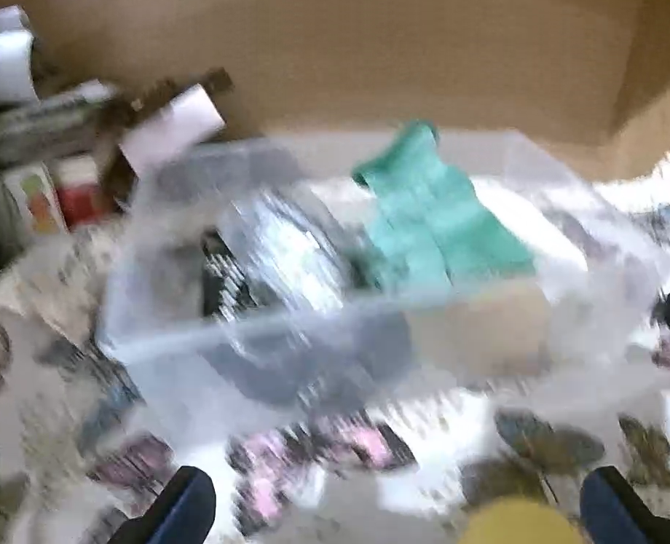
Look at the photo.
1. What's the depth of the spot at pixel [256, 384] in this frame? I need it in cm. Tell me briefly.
That's 16.7cm.
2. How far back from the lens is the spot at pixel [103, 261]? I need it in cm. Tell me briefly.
About 25.3cm from the camera.
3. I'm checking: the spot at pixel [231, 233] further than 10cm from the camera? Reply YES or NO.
YES
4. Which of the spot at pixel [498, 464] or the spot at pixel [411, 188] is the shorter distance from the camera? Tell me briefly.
The closer one is the spot at pixel [498, 464].
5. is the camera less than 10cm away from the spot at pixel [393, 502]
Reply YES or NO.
NO
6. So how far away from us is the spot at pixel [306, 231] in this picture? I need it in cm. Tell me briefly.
It's about 19.1cm away.
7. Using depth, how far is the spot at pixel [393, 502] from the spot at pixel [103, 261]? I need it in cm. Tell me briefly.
It comes to 21.7cm.
